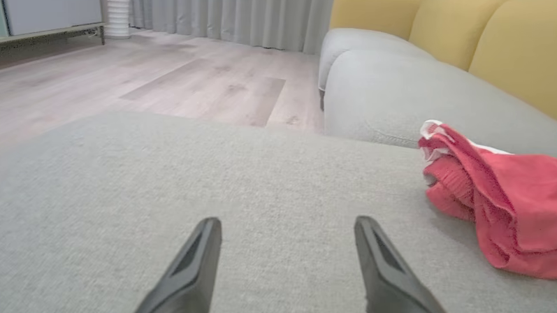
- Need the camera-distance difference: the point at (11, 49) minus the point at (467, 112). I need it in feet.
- 5.2 feet
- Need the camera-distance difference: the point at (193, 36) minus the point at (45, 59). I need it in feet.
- 4.8 feet
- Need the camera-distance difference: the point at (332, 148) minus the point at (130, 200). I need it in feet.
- 0.5 feet
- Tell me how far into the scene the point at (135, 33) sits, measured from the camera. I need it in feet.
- 11.4 feet
